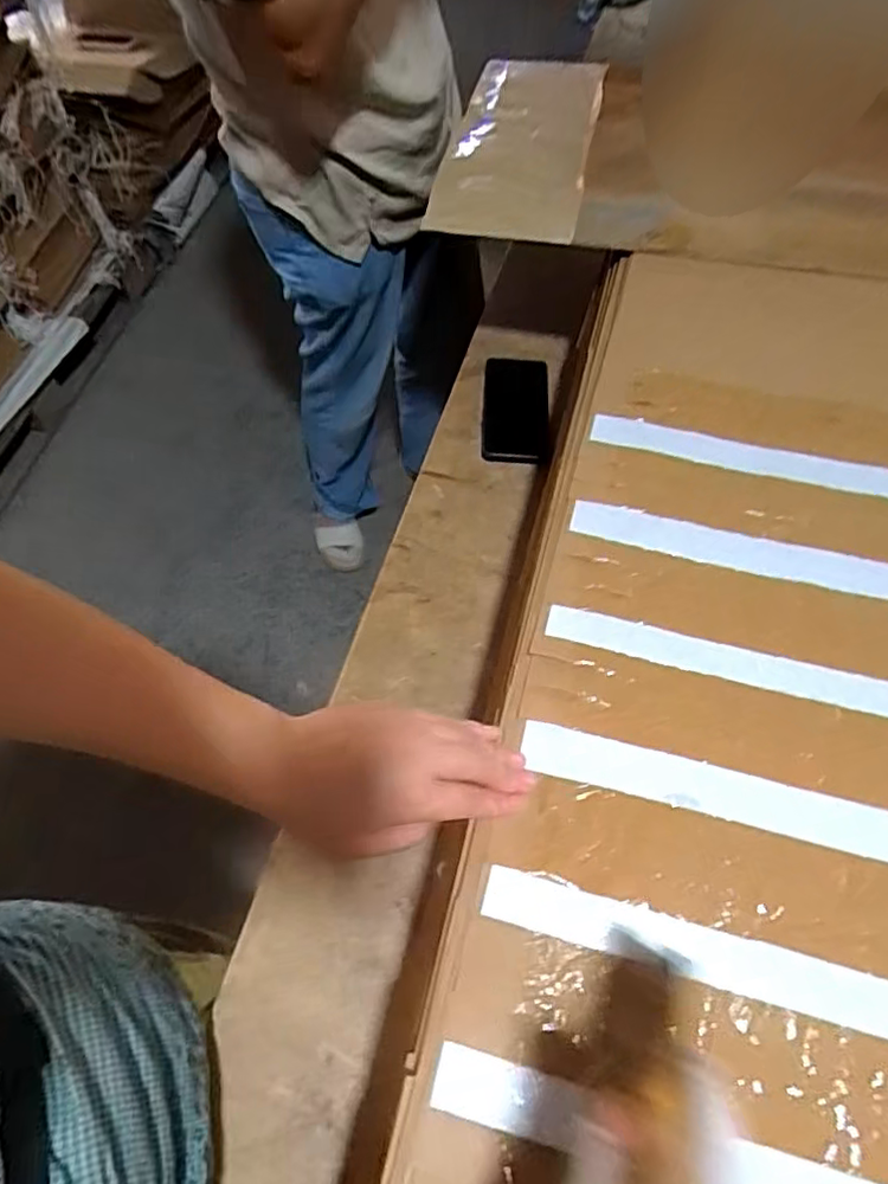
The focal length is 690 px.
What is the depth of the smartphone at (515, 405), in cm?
80.7
